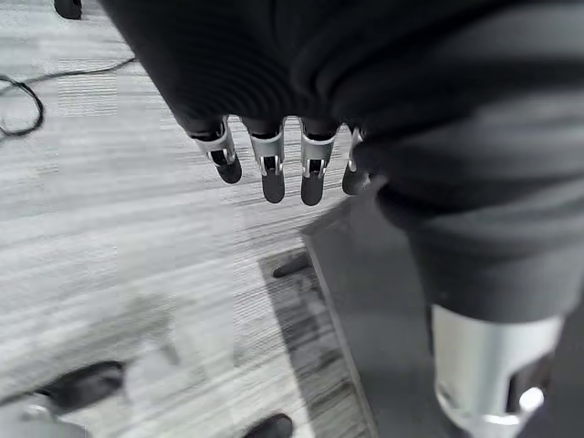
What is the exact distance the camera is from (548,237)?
0.197ft

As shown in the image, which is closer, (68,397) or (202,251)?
(68,397)

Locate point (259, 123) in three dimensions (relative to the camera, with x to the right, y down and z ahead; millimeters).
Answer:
(-16, -46, 116)

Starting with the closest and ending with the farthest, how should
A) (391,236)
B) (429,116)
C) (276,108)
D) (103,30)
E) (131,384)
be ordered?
1. (429,116)
2. (276,108)
3. (391,236)
4. (131,384)
5. (103,30)

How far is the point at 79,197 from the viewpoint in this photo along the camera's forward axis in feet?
1.84

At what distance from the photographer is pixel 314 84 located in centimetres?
6.6

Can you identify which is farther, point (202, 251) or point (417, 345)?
point (202, 251)

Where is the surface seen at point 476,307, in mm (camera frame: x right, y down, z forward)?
(47, 19, 76)

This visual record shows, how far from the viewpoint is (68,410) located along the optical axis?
46.3cm

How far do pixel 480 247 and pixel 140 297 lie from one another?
0.61m

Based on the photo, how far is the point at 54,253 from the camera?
520 millimetres

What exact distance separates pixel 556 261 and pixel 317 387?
679 millimetres

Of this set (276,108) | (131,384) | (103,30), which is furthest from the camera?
(103,30)

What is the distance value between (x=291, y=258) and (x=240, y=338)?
21.9cm

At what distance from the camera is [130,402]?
0.50 metres

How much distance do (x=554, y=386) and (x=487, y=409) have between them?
0.23m

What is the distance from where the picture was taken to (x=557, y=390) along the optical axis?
0.786 ft

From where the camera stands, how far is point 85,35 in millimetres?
644

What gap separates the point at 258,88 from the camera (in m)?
0.07

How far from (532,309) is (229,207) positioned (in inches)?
25.74

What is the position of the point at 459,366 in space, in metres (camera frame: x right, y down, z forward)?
(0.052, 0.042, 0.093)

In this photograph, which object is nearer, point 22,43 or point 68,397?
point 68,397

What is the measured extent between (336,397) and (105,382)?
0.47 meters
